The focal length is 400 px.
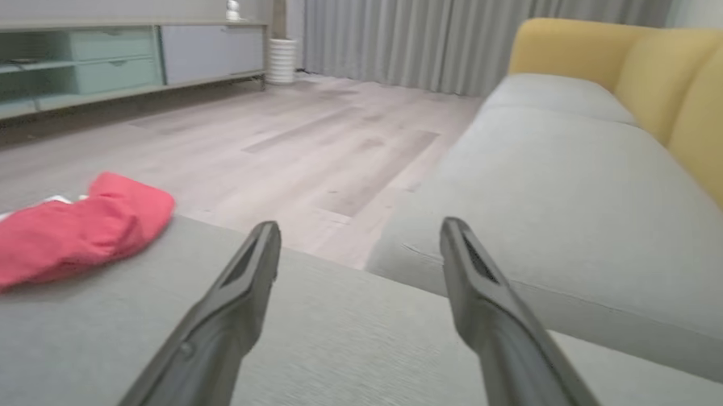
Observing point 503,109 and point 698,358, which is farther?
point 503,109

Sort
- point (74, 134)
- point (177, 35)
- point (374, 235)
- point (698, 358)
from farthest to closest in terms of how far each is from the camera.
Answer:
point (177, 35) > point (74, 134) > point (374, 235) > point (698, 358)

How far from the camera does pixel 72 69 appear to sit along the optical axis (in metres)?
1.79

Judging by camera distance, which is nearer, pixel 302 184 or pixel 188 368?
pixel 188 368

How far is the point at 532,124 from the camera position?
3.729 feet

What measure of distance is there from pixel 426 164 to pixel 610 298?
140.1cm

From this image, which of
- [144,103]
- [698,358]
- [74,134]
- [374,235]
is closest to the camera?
[698,358]

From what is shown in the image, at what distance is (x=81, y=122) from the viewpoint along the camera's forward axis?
207.2 centimetres

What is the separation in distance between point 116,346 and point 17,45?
2.12 meters

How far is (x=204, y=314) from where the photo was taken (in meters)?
0.08

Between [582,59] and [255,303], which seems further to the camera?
[582,59]

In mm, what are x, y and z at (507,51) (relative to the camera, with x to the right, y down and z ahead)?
(1219, -1270, 3328)

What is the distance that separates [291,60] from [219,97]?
81.9 cm

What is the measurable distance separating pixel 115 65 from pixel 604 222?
2.21m

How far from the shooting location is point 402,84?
3.79 meters

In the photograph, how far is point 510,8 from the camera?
10.550 feet

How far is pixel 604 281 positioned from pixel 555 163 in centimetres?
39.7

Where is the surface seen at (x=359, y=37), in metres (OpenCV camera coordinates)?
(-0.022, -1.589, 3.790)

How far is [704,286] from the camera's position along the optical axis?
0.48 metres

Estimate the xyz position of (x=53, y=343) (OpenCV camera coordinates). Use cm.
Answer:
(-23.3, 10.7, 29.2)

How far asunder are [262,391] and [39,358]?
0.17 meters

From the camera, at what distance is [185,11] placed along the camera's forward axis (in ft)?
8.75

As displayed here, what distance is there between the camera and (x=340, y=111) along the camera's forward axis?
2.66m
